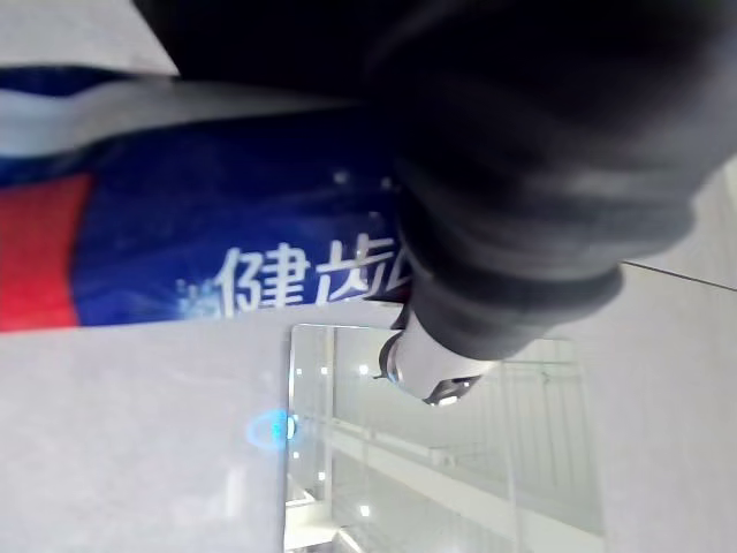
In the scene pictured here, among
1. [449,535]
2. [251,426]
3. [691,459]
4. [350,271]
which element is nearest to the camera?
[350,271]

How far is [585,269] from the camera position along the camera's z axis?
0.289ft

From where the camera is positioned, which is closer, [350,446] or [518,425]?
[350,446]

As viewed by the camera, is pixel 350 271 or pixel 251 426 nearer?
pixel 350 271

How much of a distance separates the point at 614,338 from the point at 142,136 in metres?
0.830

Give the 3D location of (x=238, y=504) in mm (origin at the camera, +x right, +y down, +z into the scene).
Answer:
(-143, 220, 362)

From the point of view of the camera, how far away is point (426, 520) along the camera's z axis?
19.09 inches

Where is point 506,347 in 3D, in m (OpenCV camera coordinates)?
(0.042, 0.019, 0.116)

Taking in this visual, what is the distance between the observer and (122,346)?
0.336 metres

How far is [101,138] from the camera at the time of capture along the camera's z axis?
0.089m

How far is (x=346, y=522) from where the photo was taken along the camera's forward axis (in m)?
0.419

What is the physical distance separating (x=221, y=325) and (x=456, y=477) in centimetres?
40.6

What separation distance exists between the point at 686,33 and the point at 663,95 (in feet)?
0.062

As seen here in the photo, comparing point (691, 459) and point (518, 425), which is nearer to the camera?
point (518, 425)

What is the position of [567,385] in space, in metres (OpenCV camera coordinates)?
(0.376, 0.191, 0.700)

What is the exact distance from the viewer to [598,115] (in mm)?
63

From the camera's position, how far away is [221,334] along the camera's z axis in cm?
38.5

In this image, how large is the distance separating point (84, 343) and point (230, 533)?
9.12 inches

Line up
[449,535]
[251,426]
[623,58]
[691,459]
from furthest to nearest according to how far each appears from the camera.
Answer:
1. [691,459]
2. [449,535]
3. [251,426]
4. [623,58]

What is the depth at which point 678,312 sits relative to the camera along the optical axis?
2.781 feet

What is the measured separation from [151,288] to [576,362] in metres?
0.777

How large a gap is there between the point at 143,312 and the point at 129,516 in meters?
0.322

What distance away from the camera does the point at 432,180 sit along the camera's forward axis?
0.246 feet
